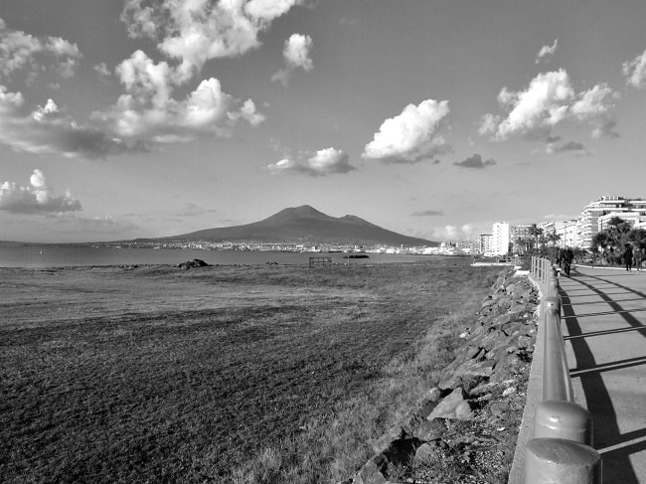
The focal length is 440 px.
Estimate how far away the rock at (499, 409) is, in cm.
504.3
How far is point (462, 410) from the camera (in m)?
5.477
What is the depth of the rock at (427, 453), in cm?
432.4
